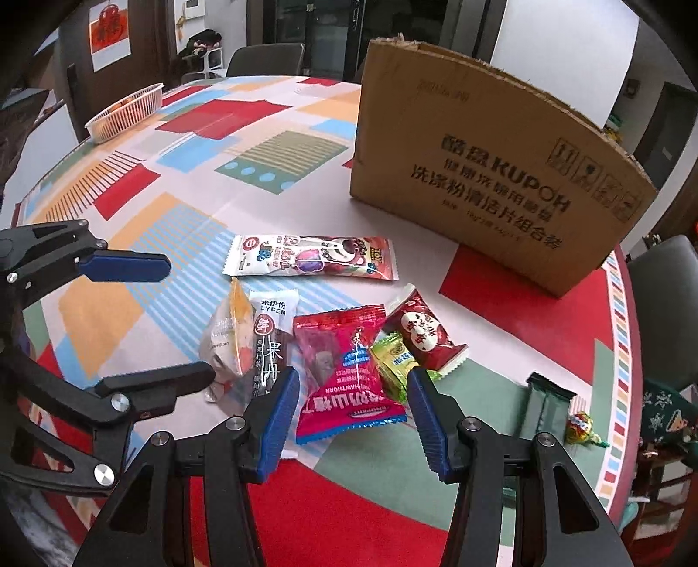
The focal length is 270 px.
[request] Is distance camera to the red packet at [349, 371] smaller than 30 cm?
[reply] Yes
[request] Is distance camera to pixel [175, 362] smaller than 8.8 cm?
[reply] No
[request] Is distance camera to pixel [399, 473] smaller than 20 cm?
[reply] Yes
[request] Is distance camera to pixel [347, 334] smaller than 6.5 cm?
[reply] No
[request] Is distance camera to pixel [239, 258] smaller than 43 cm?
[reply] Yes
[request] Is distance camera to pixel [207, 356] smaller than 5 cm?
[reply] No
